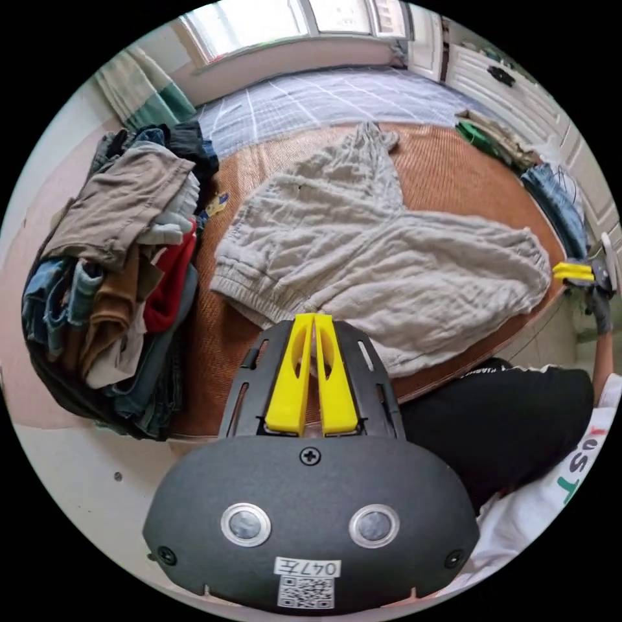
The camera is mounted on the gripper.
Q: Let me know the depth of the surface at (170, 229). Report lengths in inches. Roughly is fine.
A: 13 in
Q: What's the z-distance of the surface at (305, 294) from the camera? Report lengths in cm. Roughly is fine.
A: 57 cm
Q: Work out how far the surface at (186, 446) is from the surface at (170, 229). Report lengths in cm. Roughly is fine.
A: 83 cm
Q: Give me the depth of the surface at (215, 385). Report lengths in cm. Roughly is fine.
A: 59 cm
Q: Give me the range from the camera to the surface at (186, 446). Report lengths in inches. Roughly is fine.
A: 22 in
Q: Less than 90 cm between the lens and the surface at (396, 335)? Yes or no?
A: yes
